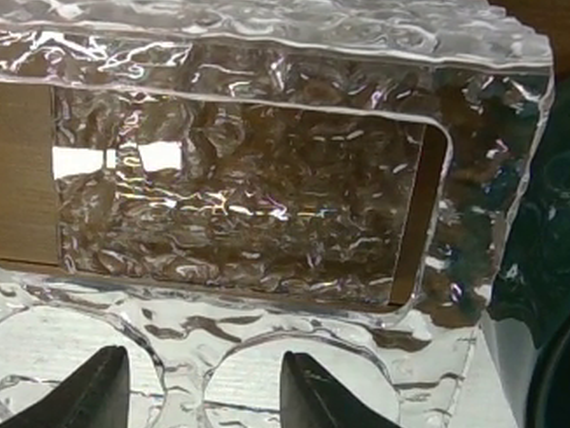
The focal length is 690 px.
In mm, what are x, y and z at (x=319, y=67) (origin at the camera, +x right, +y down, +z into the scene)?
(5, -21, 101)

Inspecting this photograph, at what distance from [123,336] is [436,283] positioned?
0.056 m

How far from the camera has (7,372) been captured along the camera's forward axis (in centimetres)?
12.7

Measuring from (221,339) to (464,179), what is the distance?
0.168 feet

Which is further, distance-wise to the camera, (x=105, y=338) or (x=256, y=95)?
(x=105, y=338)

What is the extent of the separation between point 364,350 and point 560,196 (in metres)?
0.047

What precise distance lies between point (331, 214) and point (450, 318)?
2.7 centimetres

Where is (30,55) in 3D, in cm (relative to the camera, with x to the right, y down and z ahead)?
(-3.8, -2.3, 10.1)

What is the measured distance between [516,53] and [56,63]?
0.218 feet

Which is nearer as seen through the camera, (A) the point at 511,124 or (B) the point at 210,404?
(A) the point at 511,124

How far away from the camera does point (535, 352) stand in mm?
117

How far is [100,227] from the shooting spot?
119 mm

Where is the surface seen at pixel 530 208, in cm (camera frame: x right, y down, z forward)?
(4.8, -0.1, 14.0)

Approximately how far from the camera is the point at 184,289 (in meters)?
0.122

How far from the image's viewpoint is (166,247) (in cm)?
12.1

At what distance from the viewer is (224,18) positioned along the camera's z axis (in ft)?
0.352

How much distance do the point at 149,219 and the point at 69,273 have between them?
0.059 feet

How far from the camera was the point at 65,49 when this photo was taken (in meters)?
0.101

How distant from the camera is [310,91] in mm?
101

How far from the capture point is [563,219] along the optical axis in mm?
128
